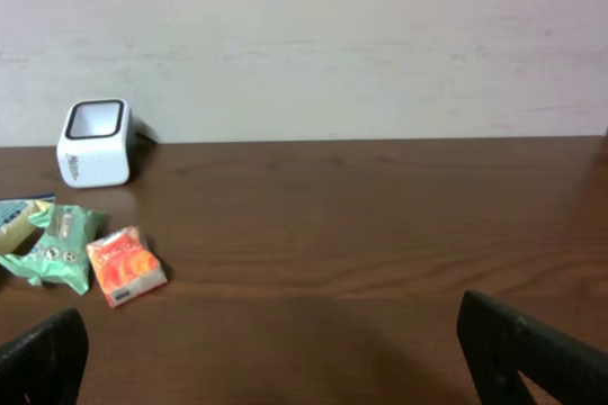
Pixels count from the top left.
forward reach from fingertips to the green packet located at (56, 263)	199 millimetres
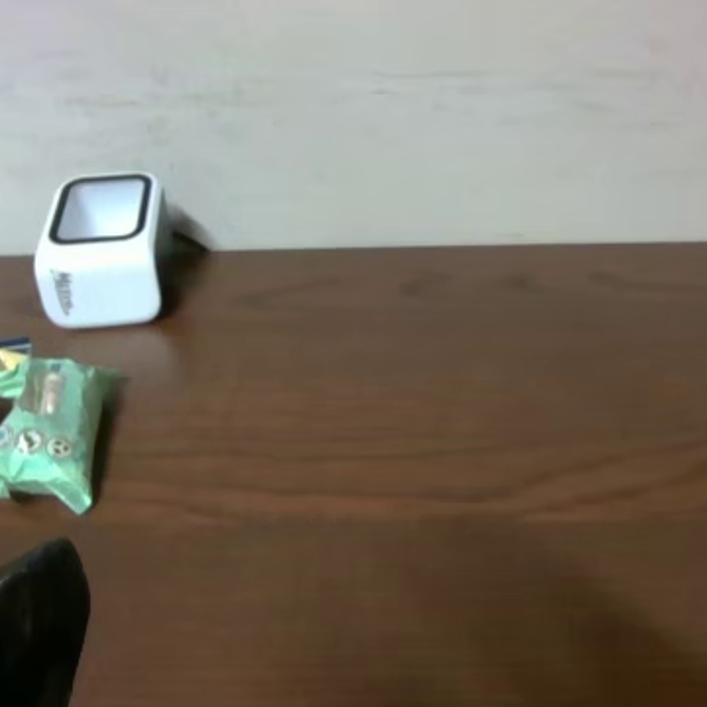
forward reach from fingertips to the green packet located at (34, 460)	199 millimetres
